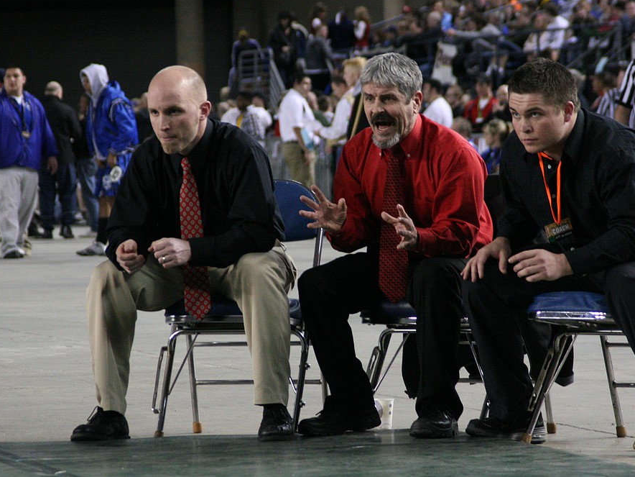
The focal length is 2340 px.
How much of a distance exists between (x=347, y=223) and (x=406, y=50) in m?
32.0

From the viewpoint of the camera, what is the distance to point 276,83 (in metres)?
43.3

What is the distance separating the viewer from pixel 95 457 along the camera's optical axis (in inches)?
283

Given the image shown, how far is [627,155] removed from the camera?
7222 millimetres

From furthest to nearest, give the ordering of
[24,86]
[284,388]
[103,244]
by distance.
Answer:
[24,86] → [103,244] → [284,388]

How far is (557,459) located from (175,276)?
5.28 ft

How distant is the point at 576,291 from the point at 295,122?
20092mm

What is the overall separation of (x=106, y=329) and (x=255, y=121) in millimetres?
22377

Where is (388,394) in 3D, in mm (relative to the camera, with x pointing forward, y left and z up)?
(9428, -288, -628)

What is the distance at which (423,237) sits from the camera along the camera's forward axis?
7.62m

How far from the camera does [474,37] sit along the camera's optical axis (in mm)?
36446

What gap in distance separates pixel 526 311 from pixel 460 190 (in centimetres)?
61

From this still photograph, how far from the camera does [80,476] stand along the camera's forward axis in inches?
260

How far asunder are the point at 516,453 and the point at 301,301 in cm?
109

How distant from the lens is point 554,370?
737cm

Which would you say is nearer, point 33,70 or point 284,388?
point 284,388

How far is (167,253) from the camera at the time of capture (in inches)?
299

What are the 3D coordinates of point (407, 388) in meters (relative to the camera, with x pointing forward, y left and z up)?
(8.65, -0.33, -0.55)

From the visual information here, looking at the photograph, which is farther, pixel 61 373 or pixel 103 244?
pixel 103 244

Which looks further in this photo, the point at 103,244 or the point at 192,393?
the point at 103,244

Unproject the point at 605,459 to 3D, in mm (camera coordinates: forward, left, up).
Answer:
(7060, -871, -666)

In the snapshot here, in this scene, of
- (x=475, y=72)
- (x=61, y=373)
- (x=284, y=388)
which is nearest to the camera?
(x=284, y=388)

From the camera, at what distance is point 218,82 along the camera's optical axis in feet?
201
